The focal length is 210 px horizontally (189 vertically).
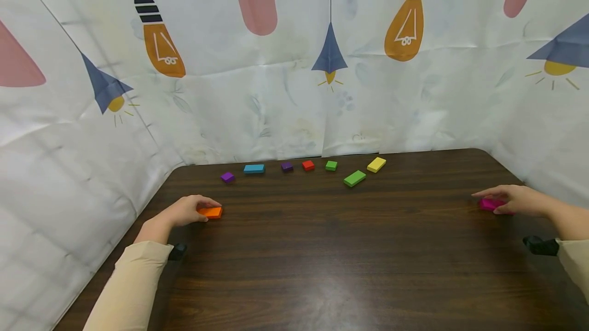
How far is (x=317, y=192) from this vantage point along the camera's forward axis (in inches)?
23.49

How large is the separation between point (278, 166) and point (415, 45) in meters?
0.497

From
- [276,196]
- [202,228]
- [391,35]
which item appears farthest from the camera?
[276,196]

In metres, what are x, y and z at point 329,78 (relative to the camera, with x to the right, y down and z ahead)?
(0.064, -0.236, 0.517)

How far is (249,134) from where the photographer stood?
25.54 inches

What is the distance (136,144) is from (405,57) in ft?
2.262

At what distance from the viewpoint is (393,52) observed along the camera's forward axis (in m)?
0.473

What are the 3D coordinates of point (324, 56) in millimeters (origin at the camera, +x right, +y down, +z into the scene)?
(49, -277, 487)

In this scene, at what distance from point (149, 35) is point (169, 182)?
1.409 feet

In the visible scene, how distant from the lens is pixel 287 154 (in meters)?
0.713

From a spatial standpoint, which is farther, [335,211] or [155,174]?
[155,174]

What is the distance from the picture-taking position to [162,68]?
0.506 metres

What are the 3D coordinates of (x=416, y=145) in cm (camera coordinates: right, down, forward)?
(36.6, -7.2, 69.1)

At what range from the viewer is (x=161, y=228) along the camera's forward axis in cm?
40.1

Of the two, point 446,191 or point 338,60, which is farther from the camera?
point 446,191

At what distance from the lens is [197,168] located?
726mm

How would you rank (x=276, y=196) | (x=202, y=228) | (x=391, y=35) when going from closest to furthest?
(x=391, y=35), (x=202, y=228), (x=276, y=196)

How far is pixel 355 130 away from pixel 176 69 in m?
0.505

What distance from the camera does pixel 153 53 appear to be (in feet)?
1.597

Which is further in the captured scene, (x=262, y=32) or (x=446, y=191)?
(x=446, y=191)

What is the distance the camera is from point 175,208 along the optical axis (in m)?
0.440

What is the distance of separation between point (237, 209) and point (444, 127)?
2.151ft

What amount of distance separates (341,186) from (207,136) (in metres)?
0.430
